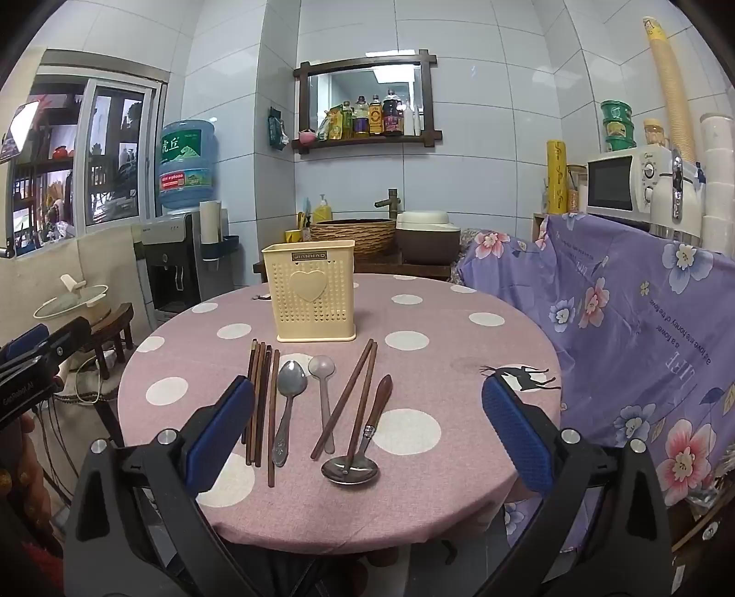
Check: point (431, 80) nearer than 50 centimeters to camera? no
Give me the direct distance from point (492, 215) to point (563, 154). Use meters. around 0.504 meters
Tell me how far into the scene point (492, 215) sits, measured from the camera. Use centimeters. around 130.2 centimeters
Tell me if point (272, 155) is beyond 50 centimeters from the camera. yes
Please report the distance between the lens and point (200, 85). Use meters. around 0.941 meters
